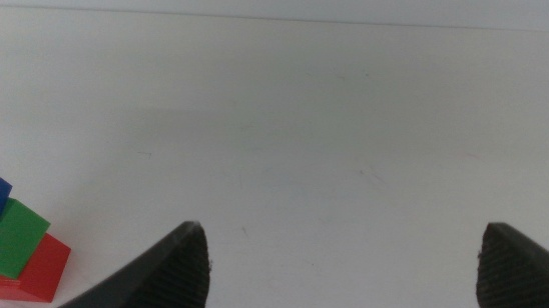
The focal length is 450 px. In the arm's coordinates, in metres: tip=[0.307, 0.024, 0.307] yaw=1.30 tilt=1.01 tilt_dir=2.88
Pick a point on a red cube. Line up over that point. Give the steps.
Red cube: pixel (39, 271)
Going straight down, the gripper lands: below the image
Offset right in the image ≈ -0.249 m
Offset up in the image ≈ 0.095 m
Image right, in the arm's axes = (cos(yaw), sin(yaw)) = (cos(1.30), sin(1.30)) = (0.267, 0.964)
Image up, in the arm's axes = (-sin(yaw), cos(yaw)) = (-0.964, 0.267)
Move = offset right · image right + offset up · image up = -0.249 · (0.267, 0.964) + 0.095 · (-0.964, 0.267) = (-0.158, -0.215) m
Target = tip + move = (0.307, 0.024) + (-0.158, -0.215) = (0.149, -0.191) m
Length of the move = √((-0.158)² + (-0.215)²) = 0.267 m
Lined up already (within 0.02 m)? 0.267 ≥ 0.02, so no
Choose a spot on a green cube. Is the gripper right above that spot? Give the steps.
Green cube: pixel (20, 237)
Going straight down, the gripper lands: below the image
Offset right in the image ≈ -0.245 m
Offset up in the image ≈ 0.104 m
Image right, in the arm's axes = (cos(yaw), sin(yaw)) = (cos(1.30), sin(1.30)) = (0.267, 0.964)
Image up, in the arm's axes = (-sin(yaw), cos(yaw)) = (-0.964, 0.267)
Move = offset right · image right + offset up · image up = -0.245 · (0.267, 0.964) + 0.104 · (-0.964, 0.267) = (-0.166, -0.208) m
Target = tip + move = (0.307, 0.024) + (-0.166, -0.208) = (0.141, -0.184) m
Length of the move = √((-0.166)² + (-0.208)²) = 0.266 m
Lined up (within 0.02 m)? 0.266 ≥ 0.02, so no
